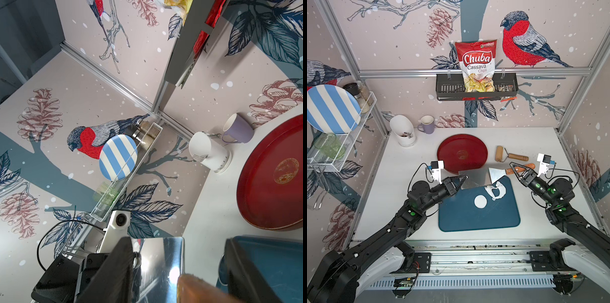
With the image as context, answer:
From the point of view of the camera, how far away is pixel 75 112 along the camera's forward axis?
910 mm

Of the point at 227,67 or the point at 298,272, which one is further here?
the point at 227,67

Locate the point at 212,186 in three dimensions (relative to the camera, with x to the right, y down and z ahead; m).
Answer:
(0.276, 0.146, 0.726)

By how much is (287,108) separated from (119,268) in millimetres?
650

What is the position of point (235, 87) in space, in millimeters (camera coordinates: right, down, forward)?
(308, -220, 572)

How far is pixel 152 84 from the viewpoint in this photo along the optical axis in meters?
0.811

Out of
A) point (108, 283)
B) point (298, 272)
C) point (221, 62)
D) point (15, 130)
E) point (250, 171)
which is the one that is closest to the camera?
point (108, 283)

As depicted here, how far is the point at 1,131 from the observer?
857 mm

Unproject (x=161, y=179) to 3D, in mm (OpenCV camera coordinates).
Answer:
(58, 130, 879)

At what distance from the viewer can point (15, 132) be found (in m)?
0.863

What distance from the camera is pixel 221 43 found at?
496 millimetres

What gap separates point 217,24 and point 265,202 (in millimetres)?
487

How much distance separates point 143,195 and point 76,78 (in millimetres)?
640

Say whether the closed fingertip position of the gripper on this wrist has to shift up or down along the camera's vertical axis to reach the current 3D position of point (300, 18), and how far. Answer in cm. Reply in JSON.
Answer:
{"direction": "up", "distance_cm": 34.6}

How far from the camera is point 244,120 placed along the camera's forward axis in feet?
2.020

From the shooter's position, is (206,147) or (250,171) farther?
(206,147)

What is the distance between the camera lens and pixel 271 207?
35.6cm

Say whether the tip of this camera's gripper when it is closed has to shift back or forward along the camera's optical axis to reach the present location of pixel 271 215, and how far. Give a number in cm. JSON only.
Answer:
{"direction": "forward", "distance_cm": 25.0}

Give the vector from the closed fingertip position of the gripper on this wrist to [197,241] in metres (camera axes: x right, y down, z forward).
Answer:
(0.149, 0.257, 0.508)

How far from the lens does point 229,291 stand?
0.060 metres

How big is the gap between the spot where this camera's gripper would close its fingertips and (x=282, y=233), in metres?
0.337

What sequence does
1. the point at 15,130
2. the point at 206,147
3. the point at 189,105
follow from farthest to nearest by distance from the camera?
the point at 15,130 → the point at 189,105 → the point at 206,147

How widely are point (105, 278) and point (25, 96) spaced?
1.031 meters

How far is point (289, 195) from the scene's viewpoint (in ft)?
1.054

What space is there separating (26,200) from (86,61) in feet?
2.140

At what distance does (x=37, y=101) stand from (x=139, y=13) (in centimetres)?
60.9

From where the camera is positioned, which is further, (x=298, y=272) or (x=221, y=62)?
(x=221, y=62)
